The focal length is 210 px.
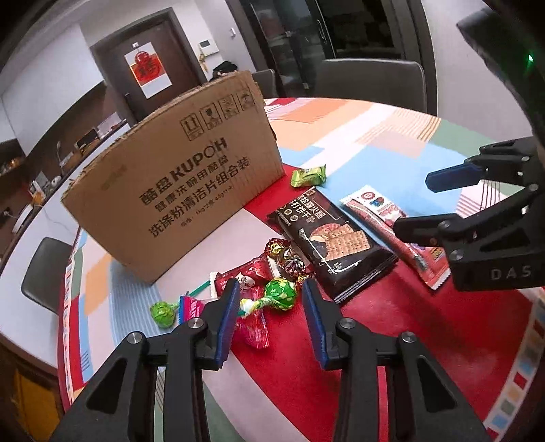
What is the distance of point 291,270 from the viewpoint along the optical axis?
161mm

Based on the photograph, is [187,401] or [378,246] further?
[378,246]

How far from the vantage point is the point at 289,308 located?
14.6 cm

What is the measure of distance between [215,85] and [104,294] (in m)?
0.324

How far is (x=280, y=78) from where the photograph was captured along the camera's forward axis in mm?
1570

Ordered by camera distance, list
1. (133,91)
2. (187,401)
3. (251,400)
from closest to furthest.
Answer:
1. (187,401)
2. (251,400)
3. (133,91)

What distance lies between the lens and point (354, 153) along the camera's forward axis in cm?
26.1

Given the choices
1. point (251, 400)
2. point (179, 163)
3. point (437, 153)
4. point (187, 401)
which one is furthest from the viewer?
point (437, 153)

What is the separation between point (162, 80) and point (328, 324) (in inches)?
102.03

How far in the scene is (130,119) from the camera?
1520mm

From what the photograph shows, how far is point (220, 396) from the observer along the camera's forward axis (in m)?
0.118

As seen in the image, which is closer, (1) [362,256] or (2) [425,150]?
(1) [362,256]

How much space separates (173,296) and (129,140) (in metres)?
0.160

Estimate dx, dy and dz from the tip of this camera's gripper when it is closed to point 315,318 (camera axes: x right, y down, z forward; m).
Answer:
(0.020, 0.003, -0.047)

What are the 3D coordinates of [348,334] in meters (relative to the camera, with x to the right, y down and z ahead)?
(0.030, 0.039, 0.069)

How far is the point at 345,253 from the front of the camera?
0.501 ft

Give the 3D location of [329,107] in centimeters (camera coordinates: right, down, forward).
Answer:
(13.9, -28.9, 41.2)

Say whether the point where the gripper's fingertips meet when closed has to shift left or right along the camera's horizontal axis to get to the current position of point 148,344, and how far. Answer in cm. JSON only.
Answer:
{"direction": "left", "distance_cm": 4.9}

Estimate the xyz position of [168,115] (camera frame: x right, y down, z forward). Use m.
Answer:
(-0.088, -0.101, 0.146)

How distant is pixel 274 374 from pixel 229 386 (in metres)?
0.037

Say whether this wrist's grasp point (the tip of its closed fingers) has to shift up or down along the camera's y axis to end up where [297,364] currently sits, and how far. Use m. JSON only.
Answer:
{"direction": "down", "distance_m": 0.057}

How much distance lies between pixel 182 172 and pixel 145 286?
0.484ft

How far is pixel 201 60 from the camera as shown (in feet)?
5.286

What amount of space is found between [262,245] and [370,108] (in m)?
0.387

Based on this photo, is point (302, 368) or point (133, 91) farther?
point (133, 91)

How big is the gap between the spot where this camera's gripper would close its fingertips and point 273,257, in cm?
4.9

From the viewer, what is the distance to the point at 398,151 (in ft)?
0.775
